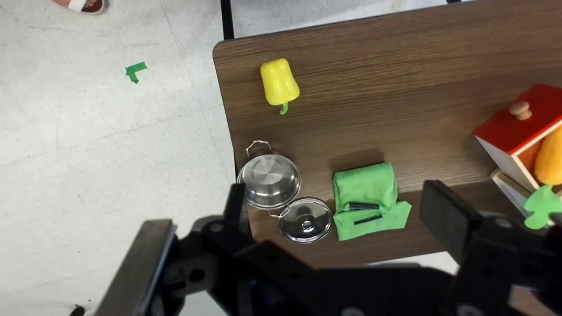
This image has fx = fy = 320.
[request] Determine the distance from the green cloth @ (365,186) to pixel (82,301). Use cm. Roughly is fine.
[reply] 182
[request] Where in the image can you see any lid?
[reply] (302,234)
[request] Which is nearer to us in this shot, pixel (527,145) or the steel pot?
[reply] pixel (527,145)
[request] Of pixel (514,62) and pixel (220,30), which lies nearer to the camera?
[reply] pixel (514,62)
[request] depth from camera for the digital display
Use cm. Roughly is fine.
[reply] not in frame
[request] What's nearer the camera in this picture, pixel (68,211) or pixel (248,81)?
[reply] pixel (248,81)
